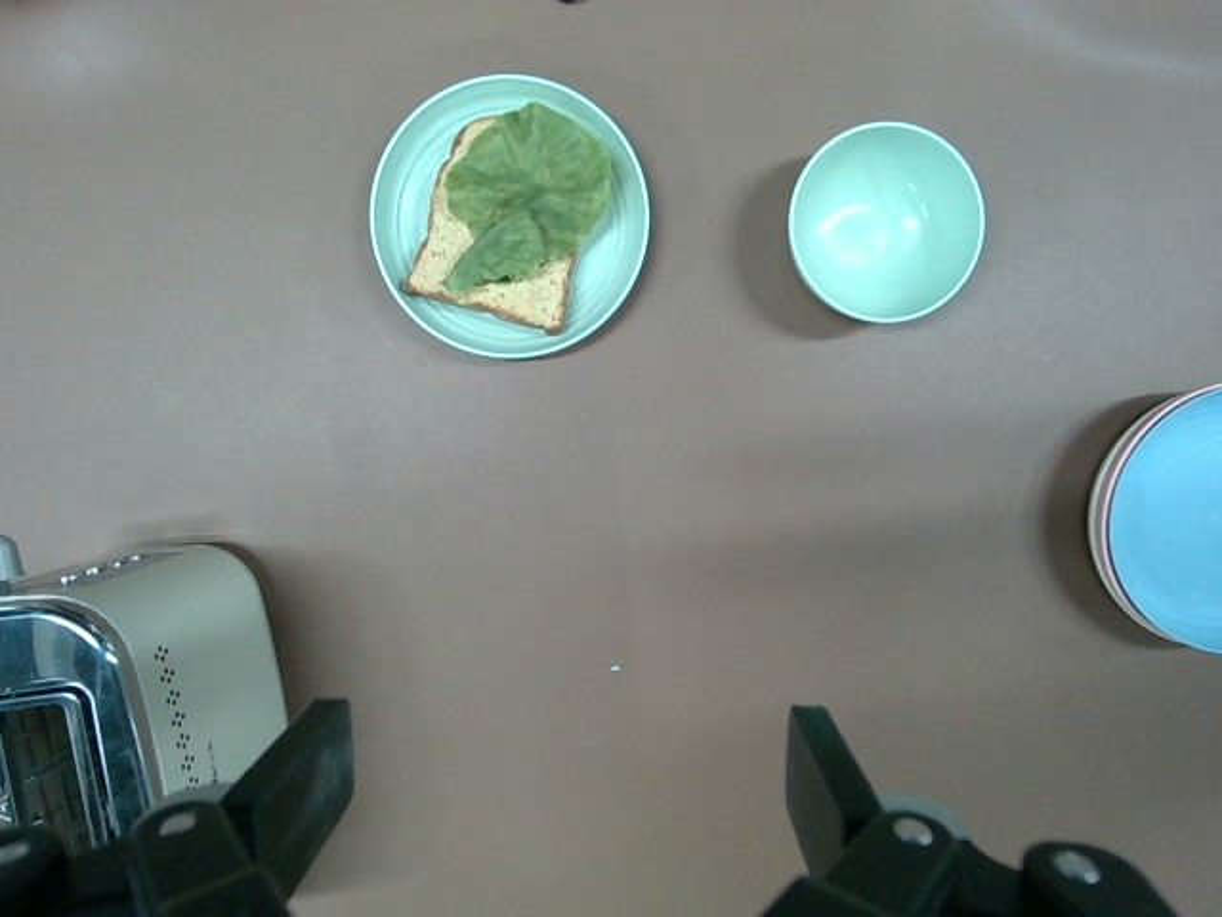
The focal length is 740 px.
<question>If you stood where the camera is, facing the same way, which way, right or left, would you turn your head to look straight at the green bowl @ column 888, row 201? Return JSON.</question>
<answer>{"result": "right"}</answer>
<question>Counting pixel columns from the left edge, does the green bowl @ column 888, row 201 come before the middle column? Return JSON.</question>
<answer>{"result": "no"}</answer>
<question>Numbering them 1 and 2 from the left in this photo, which gets number 1, the leaf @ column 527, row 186 or the toaster? Return JSON.</question>
<answer>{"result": "the toaster"}</answer>
<question>Would the test x > width / 2 evaluate to true for the toaster? Return JSON.</question>
<answer>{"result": "no"}</answer>
